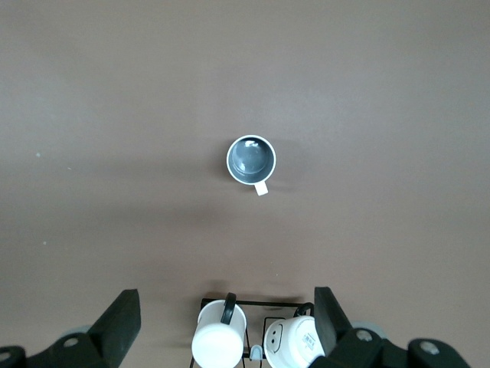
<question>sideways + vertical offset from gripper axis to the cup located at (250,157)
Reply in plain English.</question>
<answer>It's 22 mm to the right and 65 mm up in the gripper's frame.</answer>
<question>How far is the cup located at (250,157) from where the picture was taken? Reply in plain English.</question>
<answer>About 582 mm from the camera.</answer>
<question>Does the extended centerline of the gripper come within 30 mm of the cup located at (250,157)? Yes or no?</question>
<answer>No.</answer>
